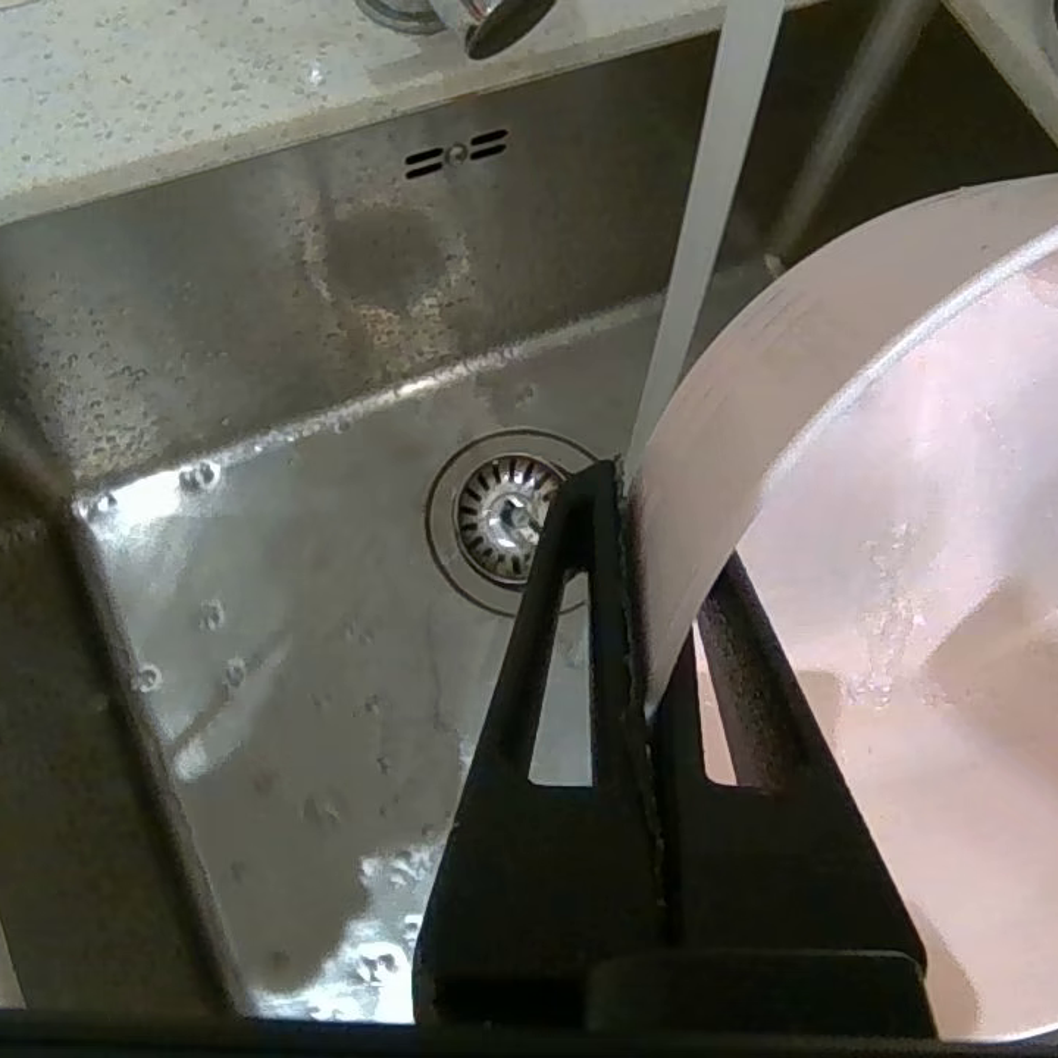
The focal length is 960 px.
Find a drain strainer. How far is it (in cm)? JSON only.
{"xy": [498, 479], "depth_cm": 57.0}
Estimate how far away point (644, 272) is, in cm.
59.1
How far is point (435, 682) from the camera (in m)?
0.526
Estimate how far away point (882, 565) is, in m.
0.179
